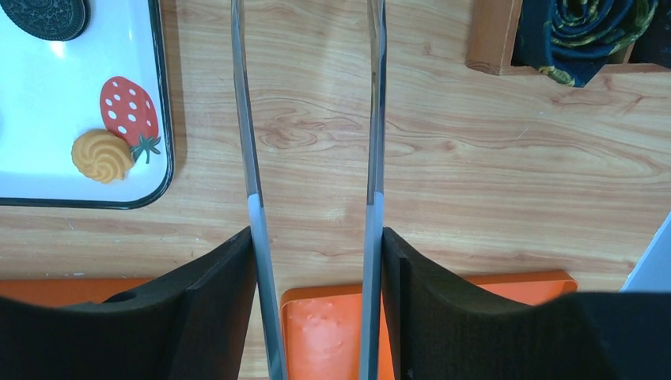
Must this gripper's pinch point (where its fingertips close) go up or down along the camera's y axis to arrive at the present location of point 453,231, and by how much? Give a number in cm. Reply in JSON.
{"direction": "down", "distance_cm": 2.3}

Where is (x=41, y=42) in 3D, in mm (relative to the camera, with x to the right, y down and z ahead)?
(-194, -97, 225)

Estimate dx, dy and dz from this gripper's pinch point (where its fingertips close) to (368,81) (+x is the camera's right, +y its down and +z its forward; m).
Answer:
(0.034, -0.102, 0.114)

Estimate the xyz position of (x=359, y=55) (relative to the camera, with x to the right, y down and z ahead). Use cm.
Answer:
(2.0, -9.9, 25.5)

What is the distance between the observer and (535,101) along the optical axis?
0.285 m

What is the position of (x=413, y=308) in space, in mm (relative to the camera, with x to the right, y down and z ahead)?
(21, 30, 86)

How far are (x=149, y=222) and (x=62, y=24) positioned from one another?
157 mm

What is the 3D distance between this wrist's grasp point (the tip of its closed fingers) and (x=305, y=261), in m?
0.191

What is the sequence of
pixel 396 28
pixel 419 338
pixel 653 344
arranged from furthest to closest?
pixel 396 28
pixel 419 338
pixel 653 344

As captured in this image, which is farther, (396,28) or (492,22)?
(396,28)

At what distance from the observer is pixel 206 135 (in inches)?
10.57

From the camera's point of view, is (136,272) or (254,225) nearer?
(254,225)

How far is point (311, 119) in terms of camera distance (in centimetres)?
27.1

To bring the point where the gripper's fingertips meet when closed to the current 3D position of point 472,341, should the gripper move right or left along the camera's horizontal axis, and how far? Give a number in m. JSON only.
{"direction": "right", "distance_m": 0.027}

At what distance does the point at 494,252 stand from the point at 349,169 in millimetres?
183

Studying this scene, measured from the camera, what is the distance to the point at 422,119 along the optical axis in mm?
282

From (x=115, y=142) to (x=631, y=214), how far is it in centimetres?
48.6

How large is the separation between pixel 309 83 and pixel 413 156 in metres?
0.108

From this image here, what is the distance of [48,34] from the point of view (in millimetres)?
219

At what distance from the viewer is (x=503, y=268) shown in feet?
1.189

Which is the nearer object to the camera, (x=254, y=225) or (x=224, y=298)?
(x=224, y=298)

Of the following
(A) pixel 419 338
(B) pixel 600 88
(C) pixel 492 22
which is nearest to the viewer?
(A) pixel 419 338

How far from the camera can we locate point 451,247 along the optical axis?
34.2cm

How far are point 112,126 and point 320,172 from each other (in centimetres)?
16.2

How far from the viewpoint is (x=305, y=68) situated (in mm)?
254

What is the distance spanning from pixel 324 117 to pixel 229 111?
7.3 cm

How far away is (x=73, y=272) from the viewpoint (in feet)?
1.015
